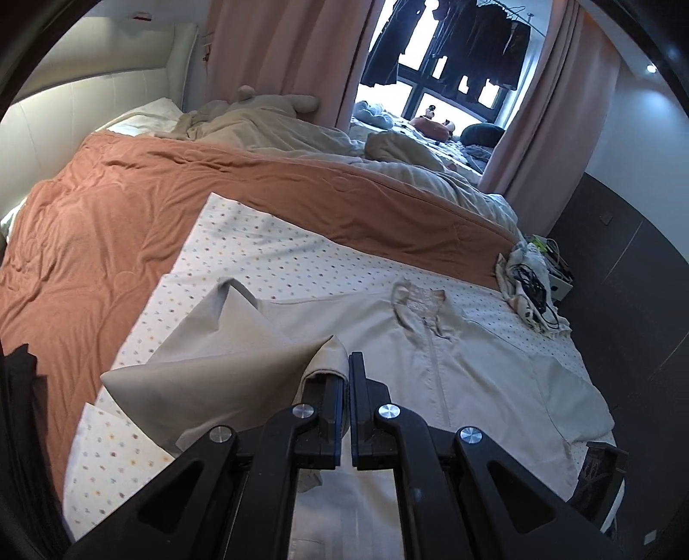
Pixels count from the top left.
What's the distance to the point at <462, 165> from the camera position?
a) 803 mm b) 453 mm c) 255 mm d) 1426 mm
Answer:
d
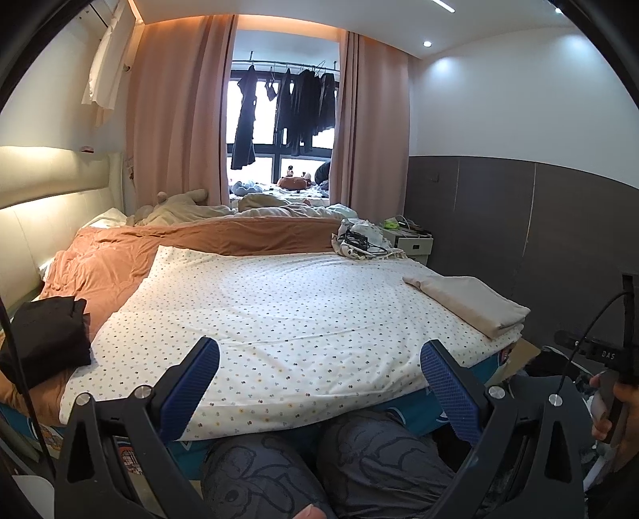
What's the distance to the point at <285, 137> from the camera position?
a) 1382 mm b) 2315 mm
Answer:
b
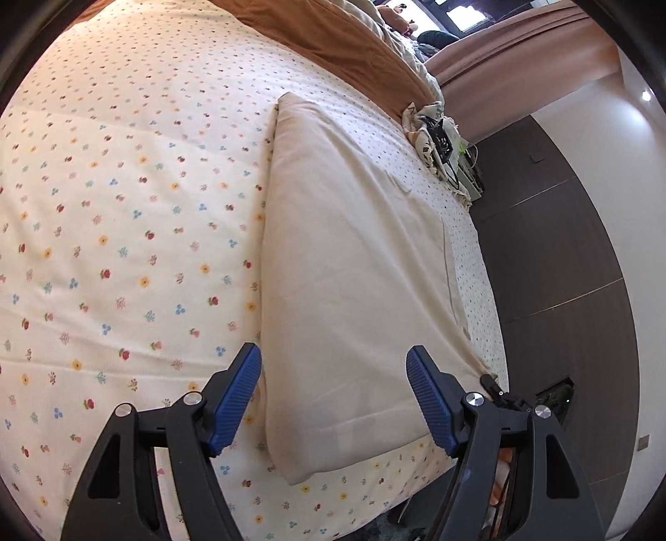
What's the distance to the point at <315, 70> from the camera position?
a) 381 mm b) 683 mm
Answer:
a
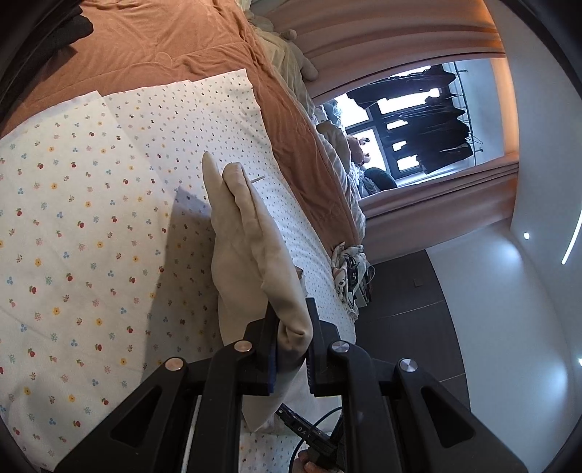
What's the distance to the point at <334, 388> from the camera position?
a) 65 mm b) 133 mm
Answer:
a
